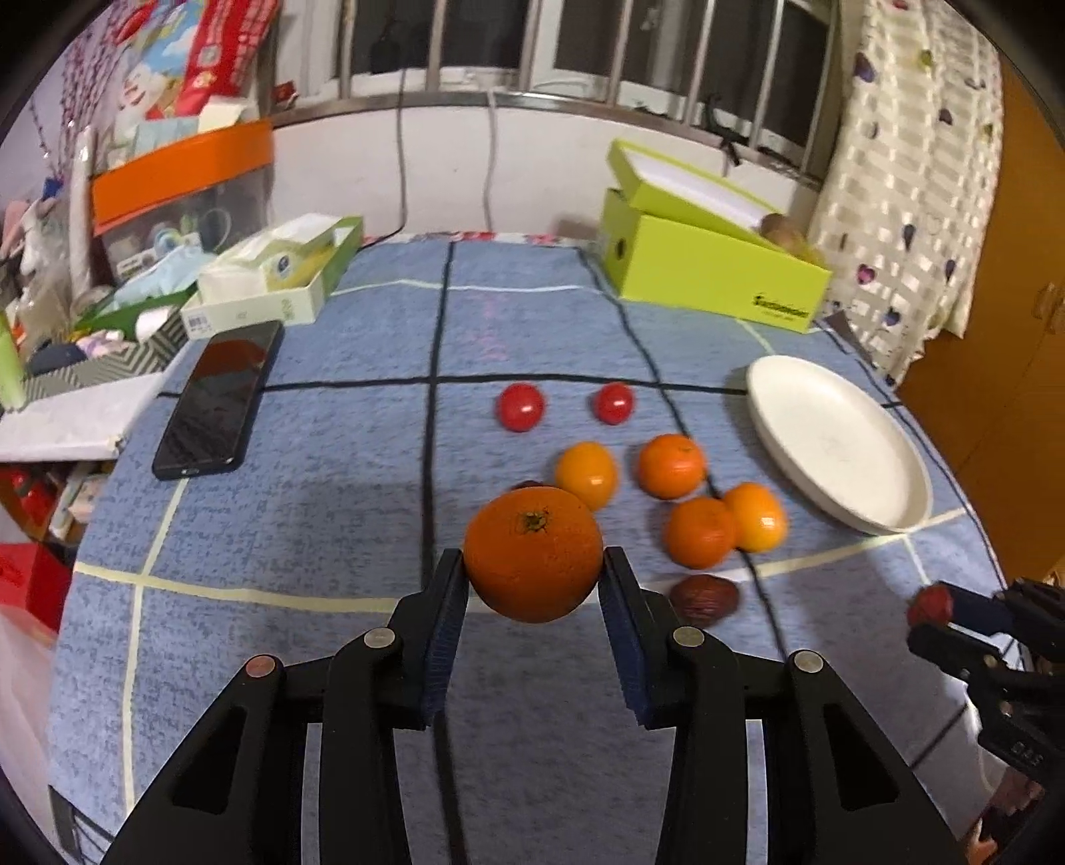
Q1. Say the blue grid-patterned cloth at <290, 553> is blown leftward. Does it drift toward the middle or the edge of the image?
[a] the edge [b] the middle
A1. [a]

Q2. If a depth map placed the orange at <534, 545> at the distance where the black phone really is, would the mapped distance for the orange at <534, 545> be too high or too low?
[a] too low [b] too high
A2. [b]

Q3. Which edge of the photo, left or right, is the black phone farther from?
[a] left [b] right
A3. [b]

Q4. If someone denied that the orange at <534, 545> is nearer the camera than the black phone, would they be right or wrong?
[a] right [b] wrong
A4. [b]

